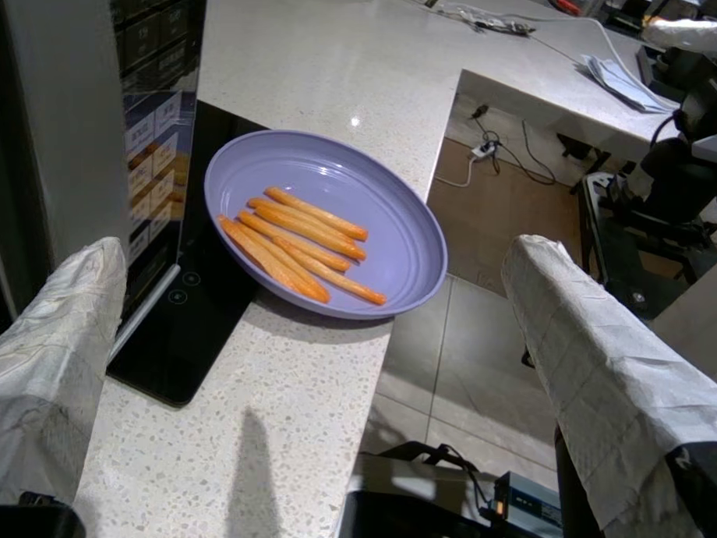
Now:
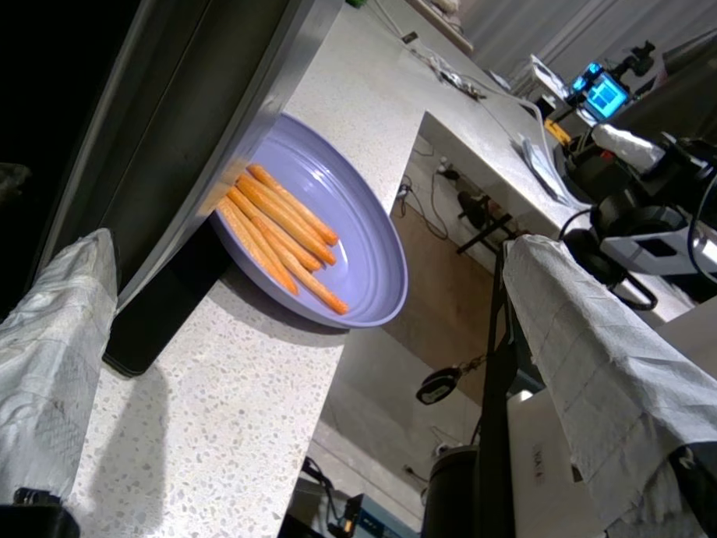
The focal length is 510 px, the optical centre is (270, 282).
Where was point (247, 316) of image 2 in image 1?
[284, 329]
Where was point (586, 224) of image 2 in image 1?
[673, 132]
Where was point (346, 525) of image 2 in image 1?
[498, 507]
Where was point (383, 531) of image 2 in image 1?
[541, 507]
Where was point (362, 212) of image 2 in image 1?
[391, 198]
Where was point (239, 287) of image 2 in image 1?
[273, 304]
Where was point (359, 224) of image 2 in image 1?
[391, 211]
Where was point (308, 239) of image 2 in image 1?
[334, 242]
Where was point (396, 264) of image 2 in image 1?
[435, 240]
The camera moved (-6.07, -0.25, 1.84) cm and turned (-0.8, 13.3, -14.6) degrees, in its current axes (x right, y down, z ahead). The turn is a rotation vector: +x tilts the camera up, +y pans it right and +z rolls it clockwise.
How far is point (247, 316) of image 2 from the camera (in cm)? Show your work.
Match in image 1: (284, 329)
Lens distortion: small
Without the rotation = (284, 329) rotated by (0.8, -13.3, 14.6) degrees = (154, 310)
Shift in x = 154 - 247 = -93 px
Pixels from centre = 154 - 270 = -116 px
Depth = (focal length · move right - pixels from centre · move ahead) / shift = (510 · (-6.07) - (-116) · 1.84) / (-93) = (-3095.7 - (-213.44)) / (-93) = -2882.26 / (-93) = 31.0 cm
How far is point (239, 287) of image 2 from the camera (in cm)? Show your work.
Match in image 1: (273, 304)
Lens distortion: small
Without the rotation = (273, 304) rotated by (0.8, -13.3, 14.6) degrees = (149, 282)
Shift in x = 149 - 239 = -90 px
Pixels from centre = 149 - 270 = -121 px
Depth = (focal length · move right - pixels from centre · move ahead) / shift = (510 · (-6.07) - (-121) · 1.84) / (-90) = (-3095.7 - (-222.64)) / (-90) = -2873.06 / (-90) = 31.9 cm
